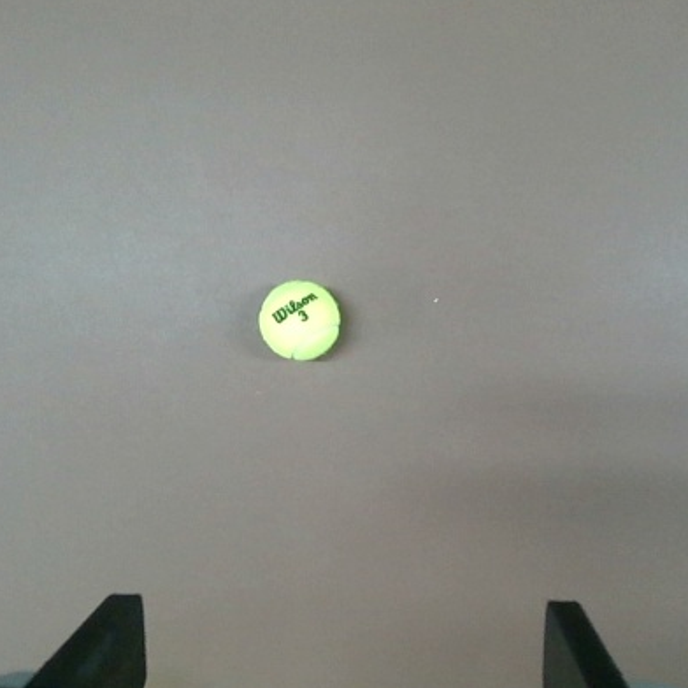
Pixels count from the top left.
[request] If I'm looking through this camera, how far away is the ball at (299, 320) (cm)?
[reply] 56.0
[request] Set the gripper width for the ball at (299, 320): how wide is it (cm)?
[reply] 6.7
